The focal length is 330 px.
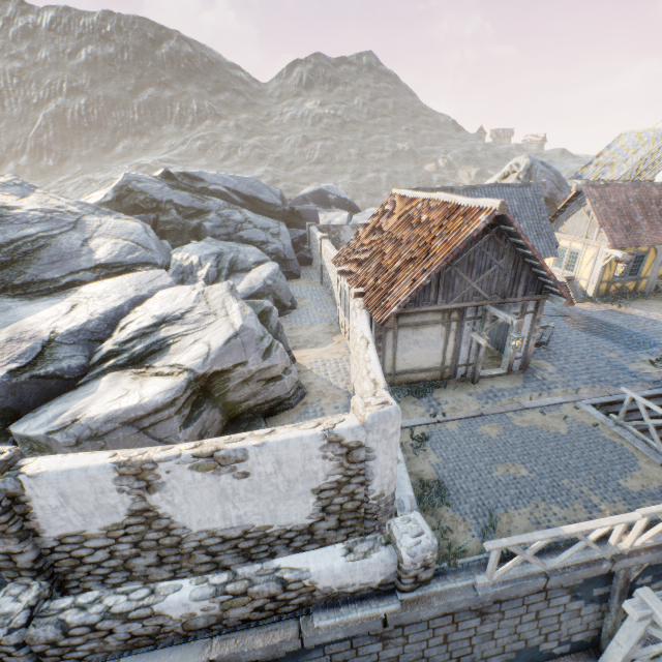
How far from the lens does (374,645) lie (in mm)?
6172

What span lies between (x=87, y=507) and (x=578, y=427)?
1178cm

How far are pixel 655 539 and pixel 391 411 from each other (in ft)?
19.8

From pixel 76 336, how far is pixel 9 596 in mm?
6561

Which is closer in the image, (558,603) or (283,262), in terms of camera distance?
(558,603)

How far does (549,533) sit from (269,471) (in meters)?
4.89

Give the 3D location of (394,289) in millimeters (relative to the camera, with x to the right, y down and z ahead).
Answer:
(1892, -1246, 9844)

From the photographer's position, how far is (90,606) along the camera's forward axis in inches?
199

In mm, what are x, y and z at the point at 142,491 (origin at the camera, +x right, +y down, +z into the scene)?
(-2990, 2547, 5242)

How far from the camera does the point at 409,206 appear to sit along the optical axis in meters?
12.8

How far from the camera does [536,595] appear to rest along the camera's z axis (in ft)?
21.6

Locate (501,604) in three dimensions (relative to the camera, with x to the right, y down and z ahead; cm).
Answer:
(333, 536, 648)

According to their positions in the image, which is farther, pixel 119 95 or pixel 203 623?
pixel 119 95

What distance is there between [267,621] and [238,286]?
13.5m

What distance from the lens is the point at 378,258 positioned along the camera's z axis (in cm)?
1211

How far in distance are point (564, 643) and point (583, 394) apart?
6750 millimetres

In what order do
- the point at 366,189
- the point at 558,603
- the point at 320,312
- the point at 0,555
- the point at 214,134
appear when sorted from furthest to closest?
the point at 214,134 > the point at 366,189 > the point at 320,312 > the point at 558,603 > the point at 0,555

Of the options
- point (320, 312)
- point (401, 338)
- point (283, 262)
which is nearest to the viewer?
point (401, 338)

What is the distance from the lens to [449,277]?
9.71 m

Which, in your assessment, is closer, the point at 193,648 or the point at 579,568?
the point at 193,648

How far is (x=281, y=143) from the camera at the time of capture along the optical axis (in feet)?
249

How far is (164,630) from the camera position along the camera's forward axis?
17.4ft

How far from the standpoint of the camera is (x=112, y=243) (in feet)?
49.3
